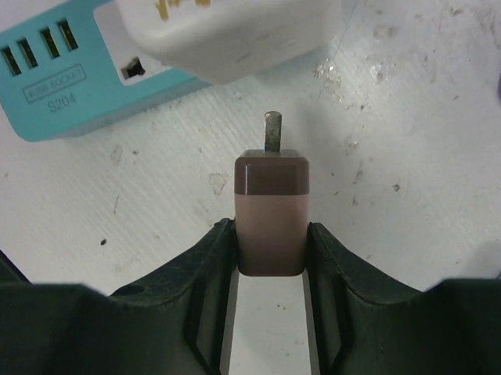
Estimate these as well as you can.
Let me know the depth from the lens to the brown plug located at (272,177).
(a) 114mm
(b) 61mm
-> a
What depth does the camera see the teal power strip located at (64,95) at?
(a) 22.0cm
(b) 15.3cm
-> b
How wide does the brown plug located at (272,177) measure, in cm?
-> 2.5cm
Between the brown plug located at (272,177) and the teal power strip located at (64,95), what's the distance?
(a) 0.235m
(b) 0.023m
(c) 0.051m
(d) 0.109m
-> d
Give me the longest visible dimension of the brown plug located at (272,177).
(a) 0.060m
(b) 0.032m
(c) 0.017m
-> a
